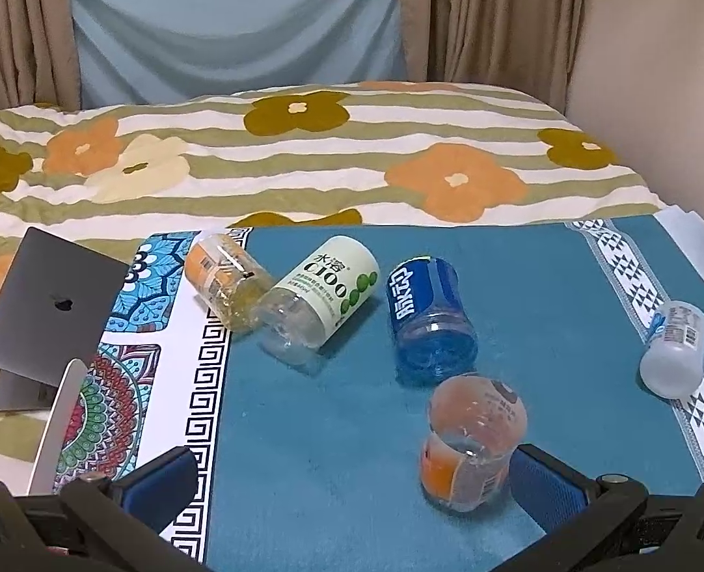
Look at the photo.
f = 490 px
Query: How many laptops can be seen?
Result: One
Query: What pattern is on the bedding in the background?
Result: Stripes and large flowers
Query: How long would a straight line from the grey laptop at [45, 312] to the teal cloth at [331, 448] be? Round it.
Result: 21 inches
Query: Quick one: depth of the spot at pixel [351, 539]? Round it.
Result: 11 inches
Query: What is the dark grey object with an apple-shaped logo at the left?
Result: A laptop
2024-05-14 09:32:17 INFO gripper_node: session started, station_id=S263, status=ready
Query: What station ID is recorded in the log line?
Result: The station ID recorded is S263.
